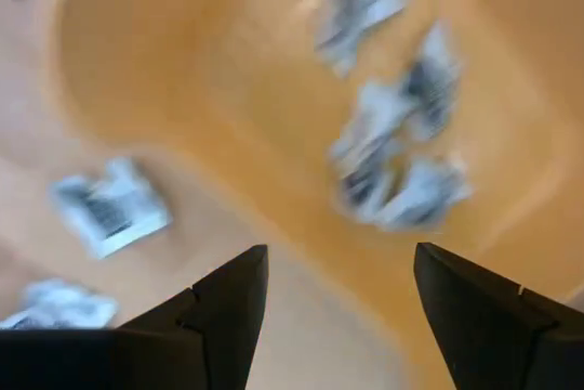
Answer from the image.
In a list sorted by increasing x-coordinate, would an object exactly at the image centre come after or before the yellow bin at x=193, y=76? Answer in JSON. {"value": "after"}
If you counted objects on each side of the photo's vertical midline, which side's count, right or left, would leave out the yellow bin at x=193, y=76? Answer in JSON. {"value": "right"}
